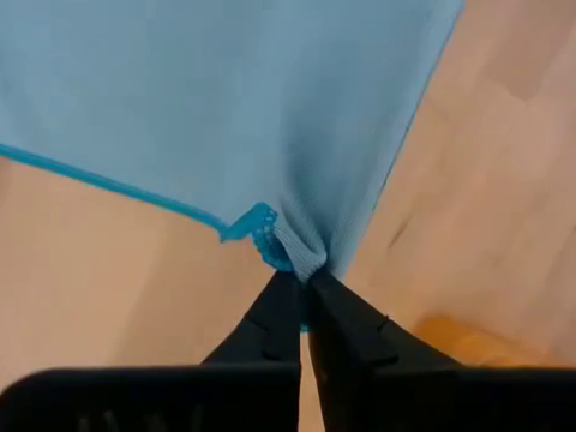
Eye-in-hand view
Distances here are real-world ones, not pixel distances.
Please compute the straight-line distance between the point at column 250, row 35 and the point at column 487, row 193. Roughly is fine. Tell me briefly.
About 0.20 m.
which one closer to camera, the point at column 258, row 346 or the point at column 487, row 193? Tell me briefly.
The point at column 258, row 346 is in front.
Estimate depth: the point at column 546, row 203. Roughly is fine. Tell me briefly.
Looks like 0.31 m.
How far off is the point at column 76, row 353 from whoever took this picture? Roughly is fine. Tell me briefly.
Roughly 0.24 m.
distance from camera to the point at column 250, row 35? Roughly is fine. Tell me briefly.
0.23 m or so.
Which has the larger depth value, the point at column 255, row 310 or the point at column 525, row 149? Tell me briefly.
The point at column 525, row 149 is deeper.
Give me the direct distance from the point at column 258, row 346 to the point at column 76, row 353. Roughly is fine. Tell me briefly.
approx 0.23 m
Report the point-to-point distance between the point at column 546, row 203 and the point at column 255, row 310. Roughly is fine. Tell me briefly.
About 0.31 m.
